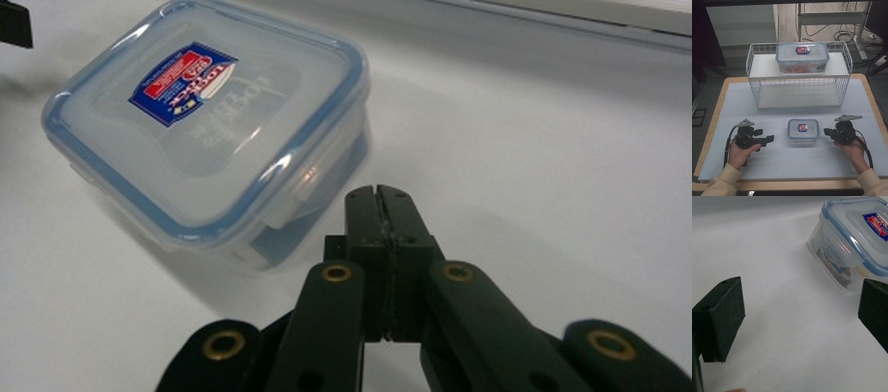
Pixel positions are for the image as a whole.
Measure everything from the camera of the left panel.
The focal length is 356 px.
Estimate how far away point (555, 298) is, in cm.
11.9
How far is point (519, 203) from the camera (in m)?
0.138
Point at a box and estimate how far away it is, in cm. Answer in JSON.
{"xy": [208, 123], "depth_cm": 12.3}
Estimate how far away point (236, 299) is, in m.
0.144
